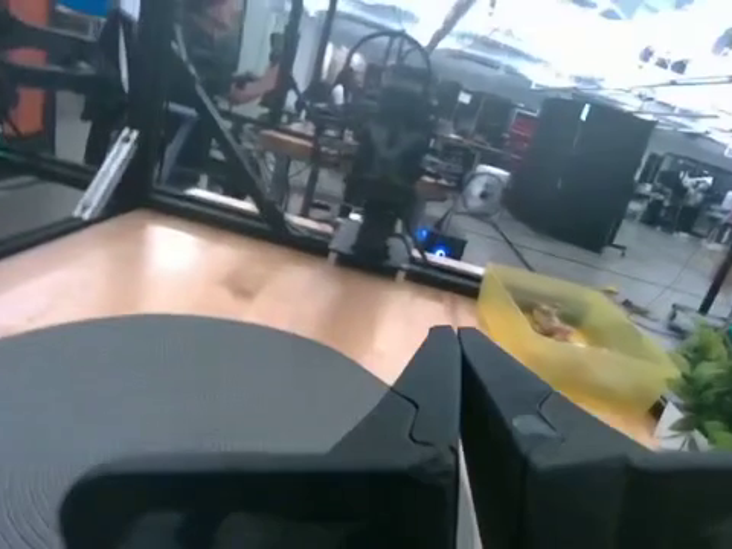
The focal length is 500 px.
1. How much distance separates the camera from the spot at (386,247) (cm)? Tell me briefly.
76.1cm.
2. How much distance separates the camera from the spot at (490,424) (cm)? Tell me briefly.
7.5cm.
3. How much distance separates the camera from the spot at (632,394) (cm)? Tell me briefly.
52.1cm.
